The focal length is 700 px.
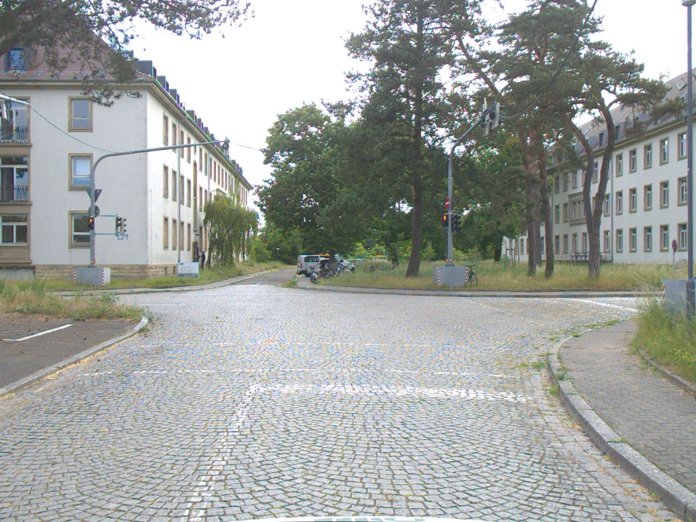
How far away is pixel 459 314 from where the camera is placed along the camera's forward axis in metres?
19.5

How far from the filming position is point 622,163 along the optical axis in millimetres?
67849

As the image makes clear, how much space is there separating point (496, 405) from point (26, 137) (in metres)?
48.6

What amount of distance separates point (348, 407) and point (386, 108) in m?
35.7

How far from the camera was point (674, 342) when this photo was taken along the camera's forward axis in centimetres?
965

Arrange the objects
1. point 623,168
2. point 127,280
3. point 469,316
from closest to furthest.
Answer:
1. point 469,316
2. point 127,280
3. point 623,168

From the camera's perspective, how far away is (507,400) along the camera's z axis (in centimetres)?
795

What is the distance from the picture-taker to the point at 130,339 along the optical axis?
13750 mm

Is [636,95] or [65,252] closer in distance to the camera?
[636,95]

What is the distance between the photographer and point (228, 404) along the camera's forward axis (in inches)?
288

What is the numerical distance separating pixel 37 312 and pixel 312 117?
3894 centimetres

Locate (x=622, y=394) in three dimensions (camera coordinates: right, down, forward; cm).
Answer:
(299, 139, 775)

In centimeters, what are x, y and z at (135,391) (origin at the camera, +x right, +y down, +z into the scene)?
(-246, 144, 808)

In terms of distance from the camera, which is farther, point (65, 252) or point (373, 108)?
point (65, 252)

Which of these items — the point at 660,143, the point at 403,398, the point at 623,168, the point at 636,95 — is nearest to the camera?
the point at 403,398

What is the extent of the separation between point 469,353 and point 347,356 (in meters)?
2.11

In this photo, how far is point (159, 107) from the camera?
155ft

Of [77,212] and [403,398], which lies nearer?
[403,398]

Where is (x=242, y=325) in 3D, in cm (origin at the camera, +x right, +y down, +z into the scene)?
(-240, 138, 1581)

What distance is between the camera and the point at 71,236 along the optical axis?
144 feet

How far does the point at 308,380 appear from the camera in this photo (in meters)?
8.67

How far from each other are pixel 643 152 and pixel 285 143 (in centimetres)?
3315

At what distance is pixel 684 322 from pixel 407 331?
602cm
